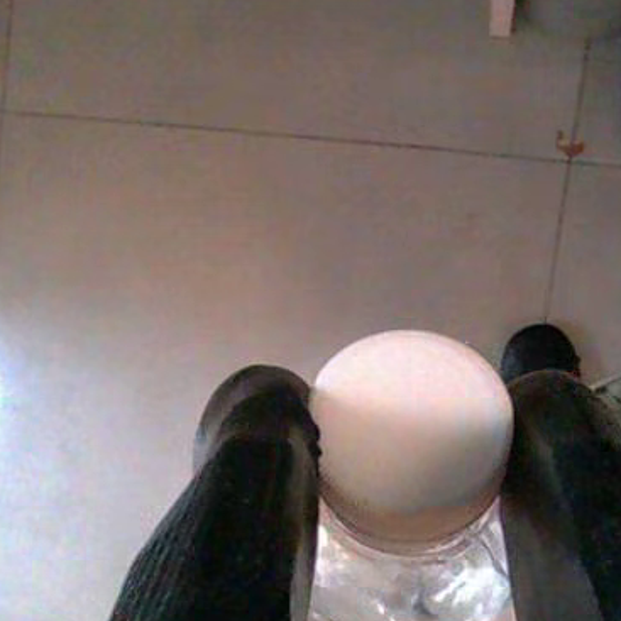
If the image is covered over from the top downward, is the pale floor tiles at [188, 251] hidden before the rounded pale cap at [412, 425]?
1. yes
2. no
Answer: 1
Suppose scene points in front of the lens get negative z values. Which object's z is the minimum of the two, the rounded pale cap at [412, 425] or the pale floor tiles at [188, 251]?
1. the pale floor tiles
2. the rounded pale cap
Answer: 1
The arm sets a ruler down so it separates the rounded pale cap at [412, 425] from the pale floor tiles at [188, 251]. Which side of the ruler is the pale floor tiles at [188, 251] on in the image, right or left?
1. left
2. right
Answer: 1
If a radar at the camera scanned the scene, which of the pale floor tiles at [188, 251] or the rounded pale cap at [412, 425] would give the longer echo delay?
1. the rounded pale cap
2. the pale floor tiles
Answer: 2
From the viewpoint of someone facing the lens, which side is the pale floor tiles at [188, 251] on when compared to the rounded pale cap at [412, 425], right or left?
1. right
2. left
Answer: 1
